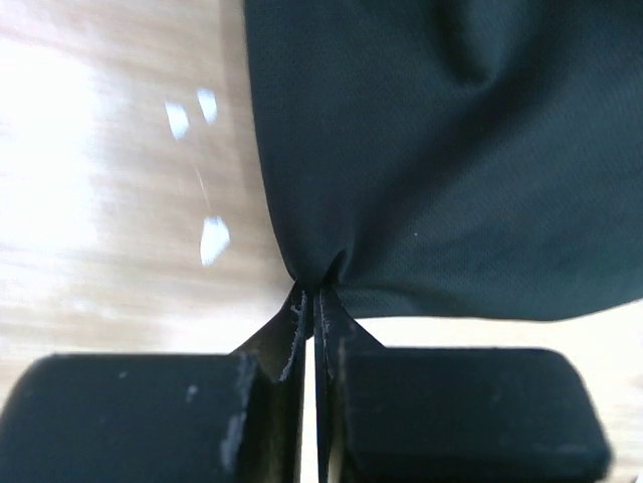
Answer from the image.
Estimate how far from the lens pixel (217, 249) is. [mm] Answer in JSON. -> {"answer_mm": 140}
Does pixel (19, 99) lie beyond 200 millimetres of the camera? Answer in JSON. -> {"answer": false}
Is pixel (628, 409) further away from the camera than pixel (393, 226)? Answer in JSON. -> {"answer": true}
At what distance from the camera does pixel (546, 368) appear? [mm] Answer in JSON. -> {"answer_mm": 34}
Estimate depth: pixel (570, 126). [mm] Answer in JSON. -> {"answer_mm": 133}
